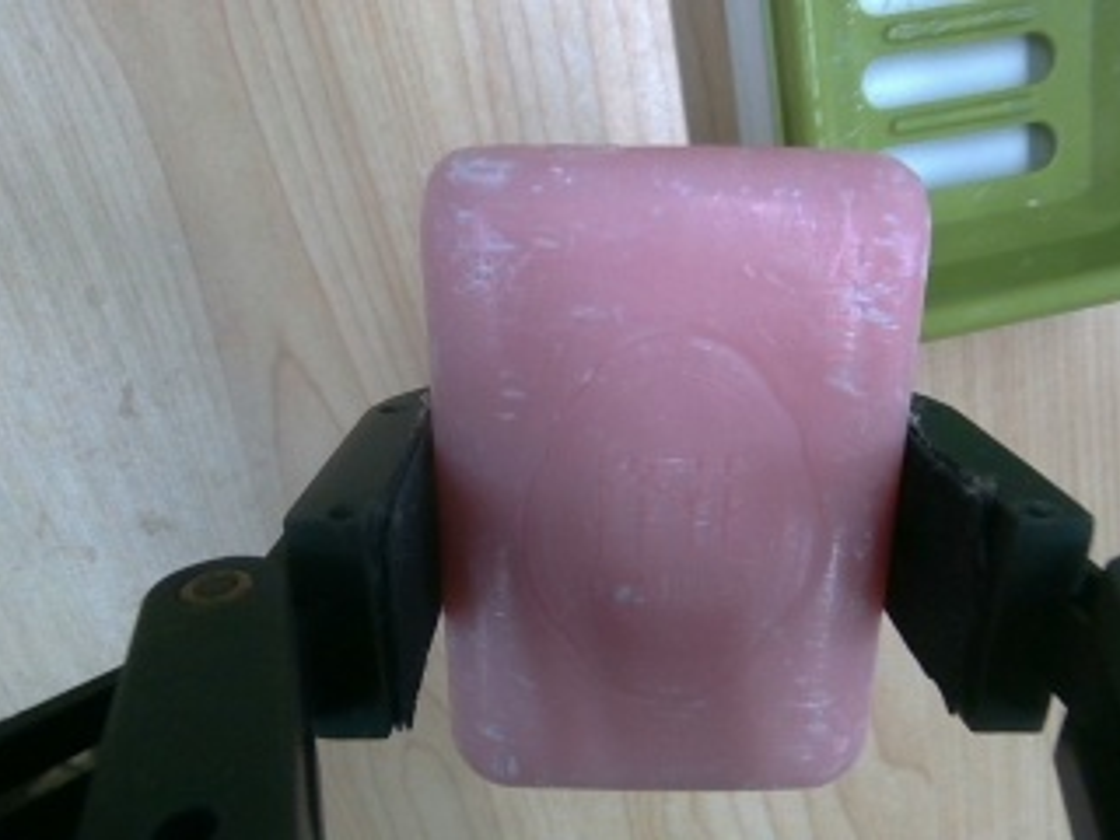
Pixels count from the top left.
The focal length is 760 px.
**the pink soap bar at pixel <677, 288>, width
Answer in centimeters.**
Around 4.2 cm across.

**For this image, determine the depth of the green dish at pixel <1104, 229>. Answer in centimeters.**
I'd say 14.6 cm.

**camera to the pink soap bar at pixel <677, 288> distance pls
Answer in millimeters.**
Somewhere near 62 mm.

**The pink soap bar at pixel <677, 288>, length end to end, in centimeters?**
Probably 6.0 cm.

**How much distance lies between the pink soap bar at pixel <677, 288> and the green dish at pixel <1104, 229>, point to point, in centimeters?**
12.5 cm

